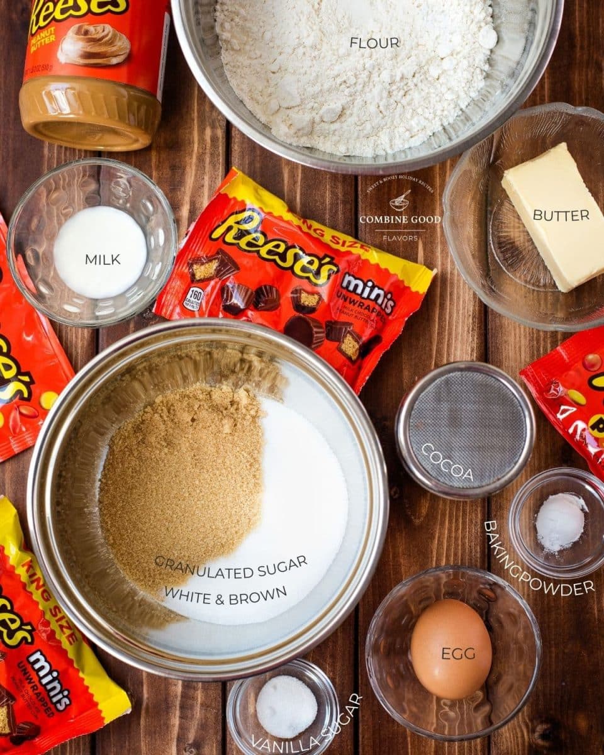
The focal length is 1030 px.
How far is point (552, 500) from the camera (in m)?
0.60
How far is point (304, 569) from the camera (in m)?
0.55
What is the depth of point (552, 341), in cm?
59.6
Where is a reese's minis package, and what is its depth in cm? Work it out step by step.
Position in the image: (293, 279)
Edges: (184, 241), (406, 320)
Apparent span = sqrt((406 - 184)**2 + (320 - 241)**2) = 236 px
Physical span ~ 13.3 cm
Distance = focal length * physical span / apparent span = 1030 * 13.3 / 236 = 58.0 cm
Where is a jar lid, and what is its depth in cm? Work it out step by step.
Position in the image: (465, 431)
Edges: (408, 470), (522, 390)
Apparent span = sqrt((522 - 408)**2 + (470 - 390)**2) = 139 px
Physical span ~ 7.8 cm
Distance = focal length * physical span / apparent span = 1030 * 7.8 / 139 = 57.8 cm
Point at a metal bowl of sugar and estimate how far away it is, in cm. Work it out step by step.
Position in the image: (267, 562)
Edges: (40, 559), (381, 457)
Apparent span = sqrt((381 - 40)**2 + (559 - 457)**2) = 356 px
Physical span ~ 18.9 cm
Distance = focal length * physical span / apparent span = 1030 * 18.9 / 356 = 54.7 cm
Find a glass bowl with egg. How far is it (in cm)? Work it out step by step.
Position in the image: (453, 652)
Edges: (380, 702), (527, 604)
Apparent span = sqrt((527 - 380)**2 + (702 - 604)**2) = 177 px
Physical span ~ 9.9 cm
Distance = focal length * physical span / apparent span = 1030 * 9.9 / 177 = 57.6 cm
